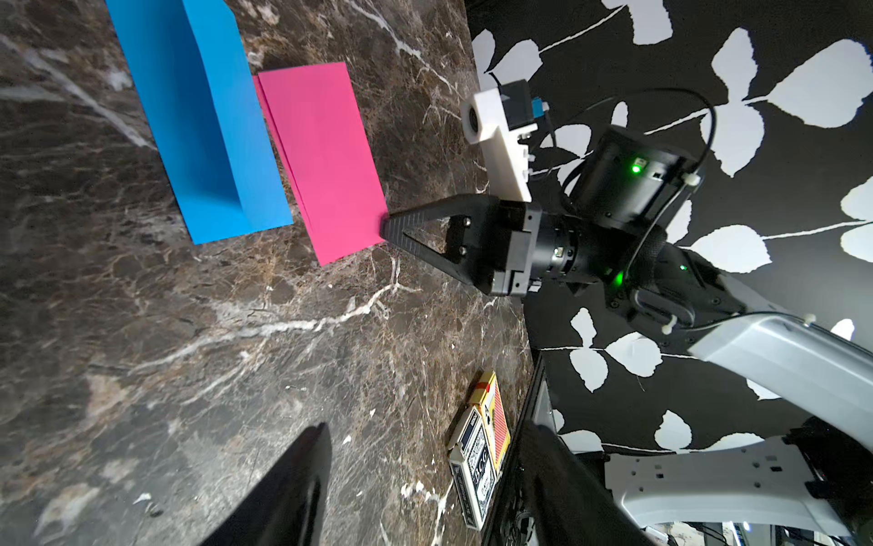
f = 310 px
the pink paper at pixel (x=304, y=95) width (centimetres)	5.7
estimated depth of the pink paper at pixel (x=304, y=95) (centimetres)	19.8
